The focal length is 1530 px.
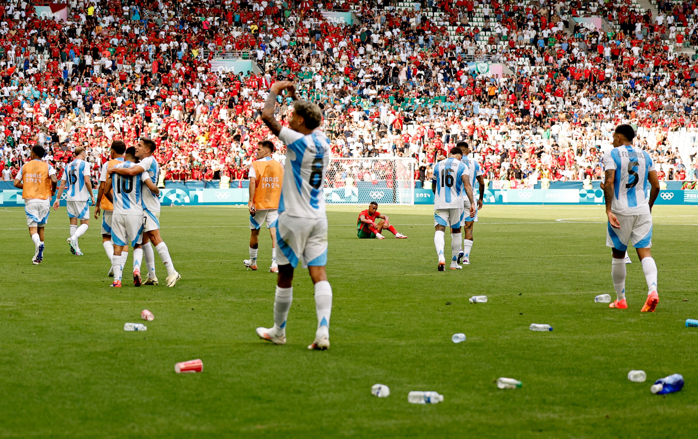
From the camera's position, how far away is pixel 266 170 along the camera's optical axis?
914 inches

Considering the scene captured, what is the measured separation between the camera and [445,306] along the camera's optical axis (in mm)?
16641

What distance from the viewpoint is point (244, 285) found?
20062 millimetres

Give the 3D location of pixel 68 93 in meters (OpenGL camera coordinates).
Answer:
(-14.35, 6.44, -78.37)

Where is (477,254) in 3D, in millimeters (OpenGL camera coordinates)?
(2431, -660, -28984)

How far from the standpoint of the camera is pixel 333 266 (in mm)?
24969

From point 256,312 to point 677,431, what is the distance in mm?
8018

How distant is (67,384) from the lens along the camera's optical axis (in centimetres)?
968

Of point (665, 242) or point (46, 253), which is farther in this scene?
point (665, 242)

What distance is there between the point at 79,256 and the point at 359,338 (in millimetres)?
15689

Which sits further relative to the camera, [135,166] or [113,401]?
[135,166]

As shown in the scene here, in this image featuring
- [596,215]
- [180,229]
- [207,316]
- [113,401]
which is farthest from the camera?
[596,215]

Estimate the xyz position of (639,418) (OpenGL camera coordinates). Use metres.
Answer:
(1.65, -1.12, -8.66)

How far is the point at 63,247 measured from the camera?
31.2 metres

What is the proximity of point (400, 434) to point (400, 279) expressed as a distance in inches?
534

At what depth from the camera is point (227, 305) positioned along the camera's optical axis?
16656 mm

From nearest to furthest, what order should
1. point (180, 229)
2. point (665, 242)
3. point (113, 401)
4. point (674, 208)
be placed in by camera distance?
point (113, 401) < point (665, 242) < point (180, 229) < point (674, 208)

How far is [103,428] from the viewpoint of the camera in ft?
26.2

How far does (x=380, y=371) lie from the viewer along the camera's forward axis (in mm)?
10648

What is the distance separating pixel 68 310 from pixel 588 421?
8.26 meters

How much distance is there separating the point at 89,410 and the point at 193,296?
30.9 feet

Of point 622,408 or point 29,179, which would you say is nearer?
point 622,408

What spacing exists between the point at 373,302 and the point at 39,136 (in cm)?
5616
